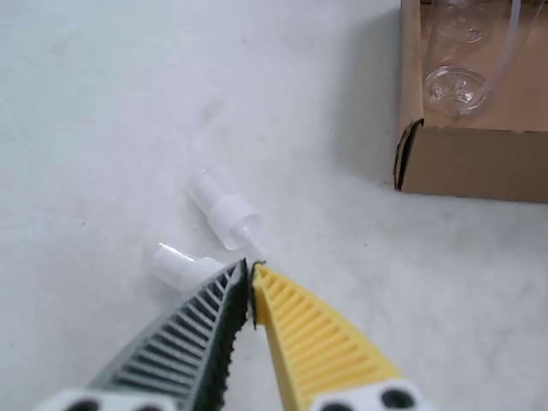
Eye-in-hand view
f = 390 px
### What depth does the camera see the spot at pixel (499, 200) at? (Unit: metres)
0.188 metres.

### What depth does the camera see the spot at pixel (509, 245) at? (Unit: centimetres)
17.6 centimetres.

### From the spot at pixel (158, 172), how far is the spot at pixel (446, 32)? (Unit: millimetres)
200 millimetres.

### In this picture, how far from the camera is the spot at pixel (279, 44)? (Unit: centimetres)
27.2 centimetres.

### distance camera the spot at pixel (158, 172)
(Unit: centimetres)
22.8 centimetres.

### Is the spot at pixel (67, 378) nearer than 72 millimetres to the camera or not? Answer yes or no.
No.

